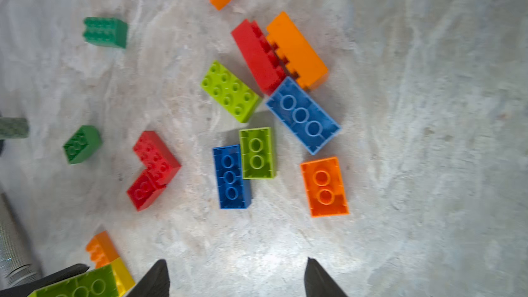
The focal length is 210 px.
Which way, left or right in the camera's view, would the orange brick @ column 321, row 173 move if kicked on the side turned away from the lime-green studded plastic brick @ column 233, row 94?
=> Left.
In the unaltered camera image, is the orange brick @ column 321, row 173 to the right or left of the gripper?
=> Right.
